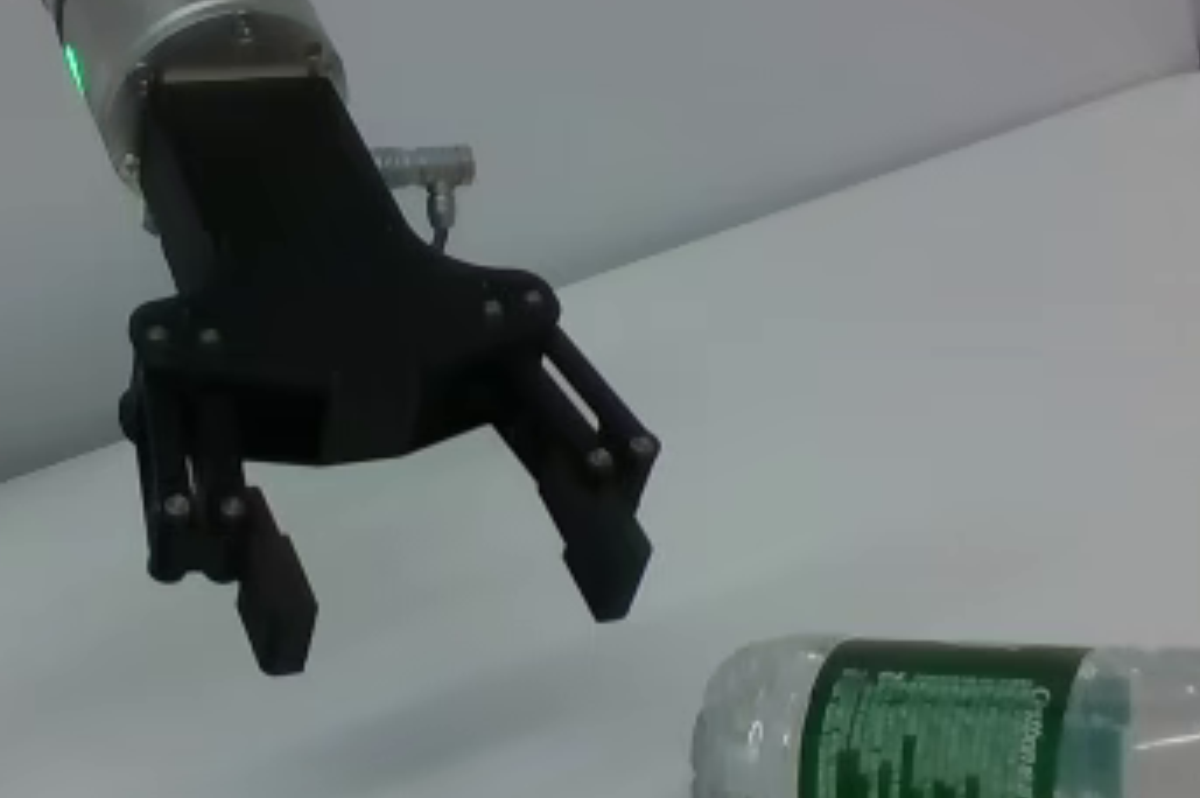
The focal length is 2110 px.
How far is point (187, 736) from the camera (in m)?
0.632
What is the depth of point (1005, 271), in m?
0.780
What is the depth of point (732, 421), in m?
0.728
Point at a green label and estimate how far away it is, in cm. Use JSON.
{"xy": [925, 750], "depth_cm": 43.0}
